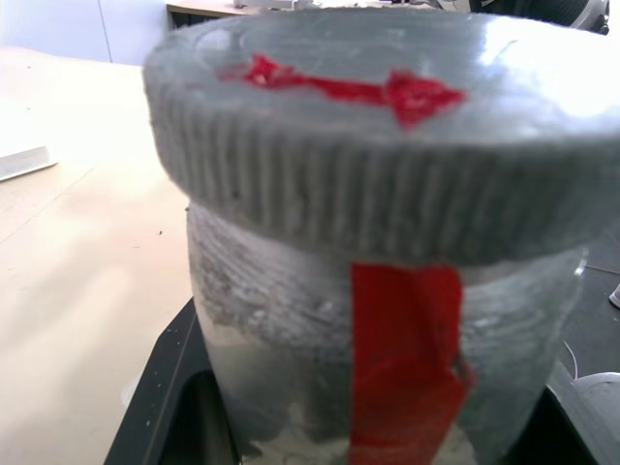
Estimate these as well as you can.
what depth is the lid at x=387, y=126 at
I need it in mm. Approximately 48 millimetres.
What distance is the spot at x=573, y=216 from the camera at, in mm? Approximately 50 millimetres.
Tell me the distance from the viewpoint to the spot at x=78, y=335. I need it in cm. Approximately 17.6 centimetres.
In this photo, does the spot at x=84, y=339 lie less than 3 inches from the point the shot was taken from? No.
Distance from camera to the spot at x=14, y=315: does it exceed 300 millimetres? No.
